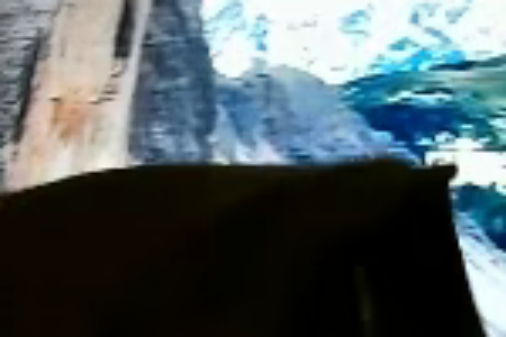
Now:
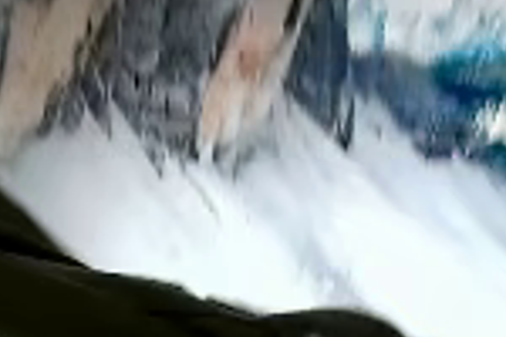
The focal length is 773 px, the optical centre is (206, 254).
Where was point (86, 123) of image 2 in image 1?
out of view
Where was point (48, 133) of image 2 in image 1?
out of view
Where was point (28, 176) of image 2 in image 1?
out of view
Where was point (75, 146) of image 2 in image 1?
out of view
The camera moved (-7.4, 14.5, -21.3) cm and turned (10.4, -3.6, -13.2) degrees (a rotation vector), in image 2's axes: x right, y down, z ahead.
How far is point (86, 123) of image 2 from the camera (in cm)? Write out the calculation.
Match in image 1: out of view, so can't triangulate
Depth by eye ≈ 60.8 cm
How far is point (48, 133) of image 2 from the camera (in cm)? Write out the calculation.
Match in image 1: out of view, so can't triangulate
Depth by eye ≈ 61.2 cm
